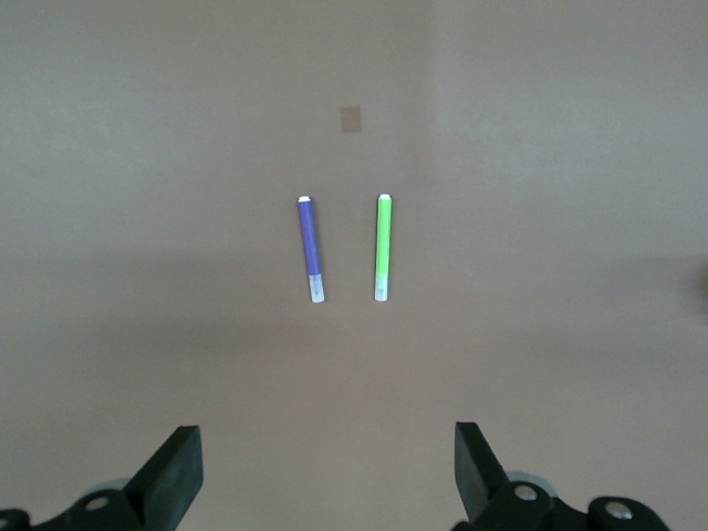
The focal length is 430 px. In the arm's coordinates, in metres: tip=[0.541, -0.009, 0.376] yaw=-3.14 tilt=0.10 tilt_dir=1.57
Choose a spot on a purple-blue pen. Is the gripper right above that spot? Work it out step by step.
Purple-blue pen: pixel (305, 209)
Going straight down, the gripper lands at: (349, 262)
Error right in the image ≈ -0.052 m
Error up in the image ≈ 0.067 m
Image right, in the arm's axes = (cos(yaw), sin(yaw)) = (cos(-3.14), sin(-3.14)) = (-1.000, -0.002)
Image up, in the arm's axes = (-sin(yaw), cos(yaw)) = (0.002, -1.000)
Move = error right · image right + error up · image up = -0.052 · (-1.000, -0.002) + 0.067 · (0.002, -1.000) = (0.052, -0.067) m
Goal = tip + move = (0.541, -0.009) + (0.052, -0.067) = (0.593, -0.076) m
Length of the move = √(0.052² + (-0.067)²) = 0.085 m
Lined up (within 0.02 m)? 0.085 ≥ 0.02, so no
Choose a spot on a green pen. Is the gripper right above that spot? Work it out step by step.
Green pen: pixel (384, 199)
Going straight down, the gripper lands at: (349, 262)
Error right in the image ≈ 0.044 m
Error up in the image ≈ 0.078 m
Image right, in the arm's axes = (cos(yaw), sin(yaw)) = (cos(-3.14), sin(-3.14)) = (-1.000, -0.002)
Image up, in the arm's axes = (-sin(yaw), cos(yaw)) = (0.002, -1.000)
Move = error right · image right + error up · image up = 0.044 · (-1.000, -0.002) + 0.078 · (0.002, -1.000) = (-0.044, -0.078) m
Goal = tip + move = (0.541, -0.009) + (-0.044, -0.078) = (0.497, -0.087) m
Length of the move = √((-0.044)² + (-0.078)²) = 0.090 m
Lined up (within 0.02 m)? 0.090 ≥ 0.02, so no
